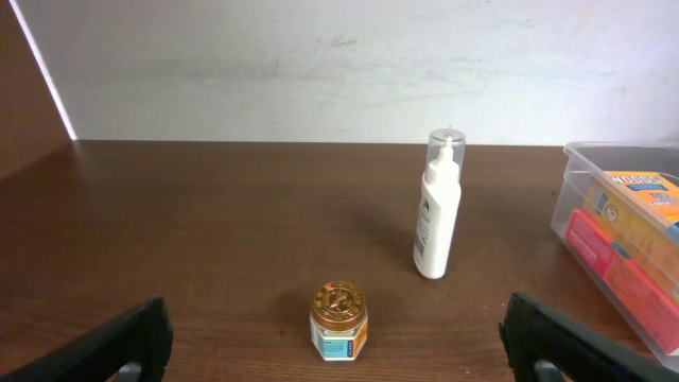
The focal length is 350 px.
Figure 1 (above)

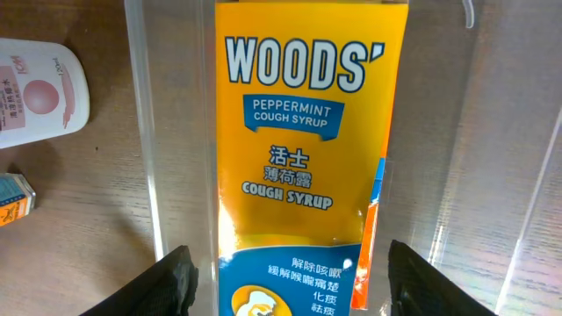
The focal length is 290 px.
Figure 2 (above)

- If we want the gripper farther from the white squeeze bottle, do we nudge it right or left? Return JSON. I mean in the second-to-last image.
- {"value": "left"}
